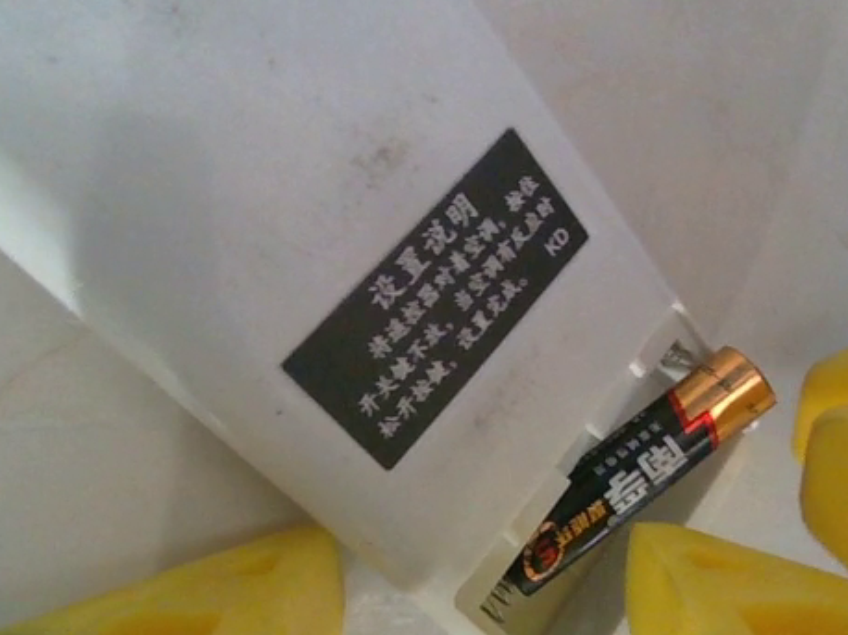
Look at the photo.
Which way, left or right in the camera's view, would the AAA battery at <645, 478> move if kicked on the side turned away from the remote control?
left

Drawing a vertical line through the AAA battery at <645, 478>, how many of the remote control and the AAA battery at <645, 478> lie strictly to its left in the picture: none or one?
one

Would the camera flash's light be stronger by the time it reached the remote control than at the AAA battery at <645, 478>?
yes

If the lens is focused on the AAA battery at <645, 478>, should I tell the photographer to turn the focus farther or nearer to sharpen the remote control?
nearer

